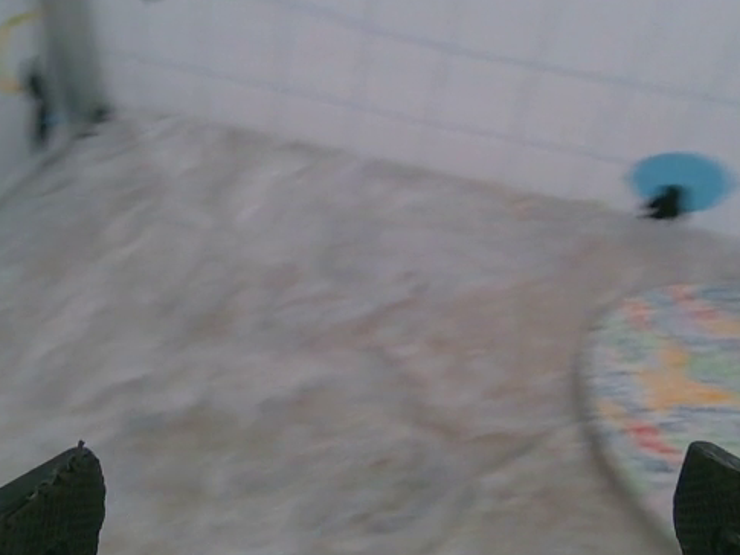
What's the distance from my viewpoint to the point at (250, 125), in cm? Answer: 58.1 centimetres
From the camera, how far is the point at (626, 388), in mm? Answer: 381 millimetres
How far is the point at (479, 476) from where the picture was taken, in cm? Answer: 33.1 centimetres
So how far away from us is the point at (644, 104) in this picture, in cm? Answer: 49.7 centimetres
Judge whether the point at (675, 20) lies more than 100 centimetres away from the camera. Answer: No
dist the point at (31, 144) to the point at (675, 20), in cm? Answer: 55.8 centimetres
